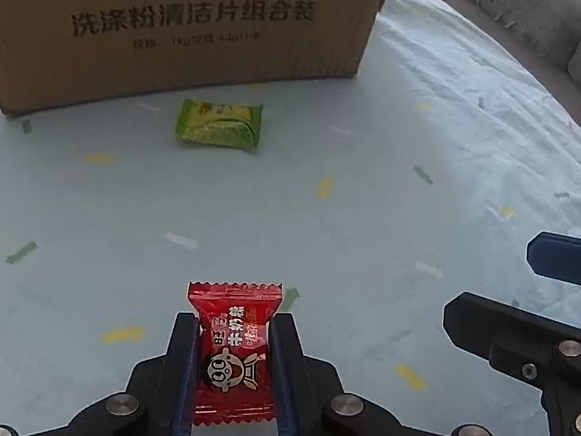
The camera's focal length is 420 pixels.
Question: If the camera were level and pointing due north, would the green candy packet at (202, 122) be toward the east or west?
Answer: west

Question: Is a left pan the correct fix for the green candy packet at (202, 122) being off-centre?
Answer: yes

